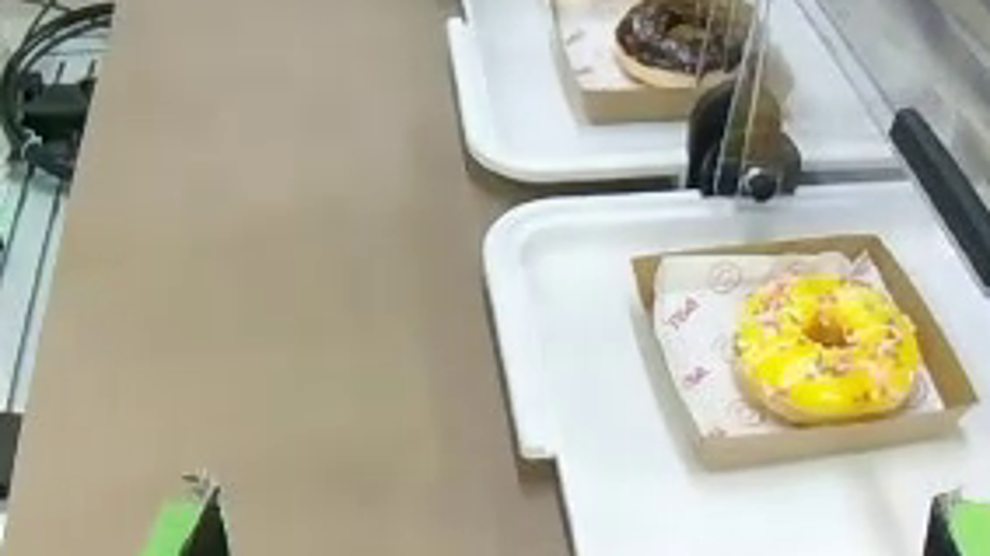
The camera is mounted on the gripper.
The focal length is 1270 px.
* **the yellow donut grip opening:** 9cm
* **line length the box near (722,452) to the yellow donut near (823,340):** 8cm
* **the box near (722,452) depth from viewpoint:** 58cm
